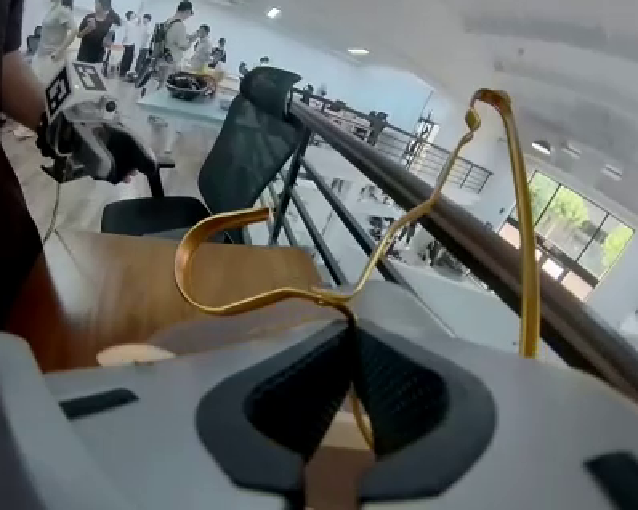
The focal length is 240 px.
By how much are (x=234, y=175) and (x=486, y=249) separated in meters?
0.897

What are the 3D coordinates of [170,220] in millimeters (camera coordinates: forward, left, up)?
(987, 653, 125)

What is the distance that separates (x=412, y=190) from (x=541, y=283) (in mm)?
308

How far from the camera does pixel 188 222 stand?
1032 millimetres

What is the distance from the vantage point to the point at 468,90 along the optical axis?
3.894m

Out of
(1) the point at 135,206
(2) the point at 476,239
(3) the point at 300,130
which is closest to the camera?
(2) the point at 476,239

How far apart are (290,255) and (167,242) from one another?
28.6 cm

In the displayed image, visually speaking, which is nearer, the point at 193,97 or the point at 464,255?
the point at 464,255

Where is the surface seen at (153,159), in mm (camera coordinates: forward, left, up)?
(300, 244, 124)

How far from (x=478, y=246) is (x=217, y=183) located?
0.996 meters

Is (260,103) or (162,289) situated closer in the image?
(162,289)

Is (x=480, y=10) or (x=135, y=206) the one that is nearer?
(x=135, y=206)

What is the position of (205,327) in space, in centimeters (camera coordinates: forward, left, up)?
(38.8, 18.4, -12.3)

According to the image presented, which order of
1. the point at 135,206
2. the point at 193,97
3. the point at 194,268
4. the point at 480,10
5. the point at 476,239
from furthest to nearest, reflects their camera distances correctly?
1. the point at 480,10
2. the point at 193,97
3. the point at 135,206
4. the point at 194,268
5. the point at 476,239

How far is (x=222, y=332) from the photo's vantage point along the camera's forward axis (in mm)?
392

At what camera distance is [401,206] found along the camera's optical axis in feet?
1.694

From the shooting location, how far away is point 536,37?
5.899 feet

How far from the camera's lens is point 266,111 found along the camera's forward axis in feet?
2.626

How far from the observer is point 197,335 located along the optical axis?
0.370m

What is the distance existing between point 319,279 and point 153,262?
1.179ft

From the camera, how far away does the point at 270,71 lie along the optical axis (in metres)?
0.762

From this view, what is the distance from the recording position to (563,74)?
2.062 m

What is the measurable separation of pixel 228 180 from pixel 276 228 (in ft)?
1.611
